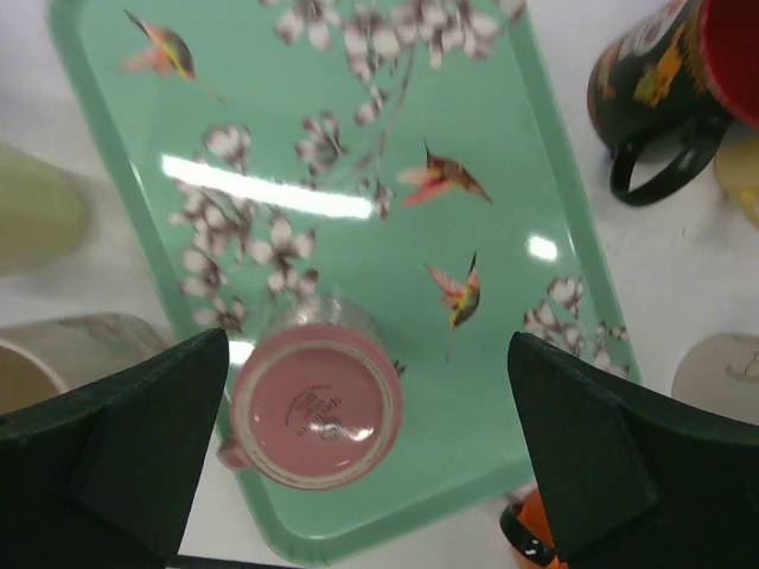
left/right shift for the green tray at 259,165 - Left 8.0 cm
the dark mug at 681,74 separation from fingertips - 24.8 cm
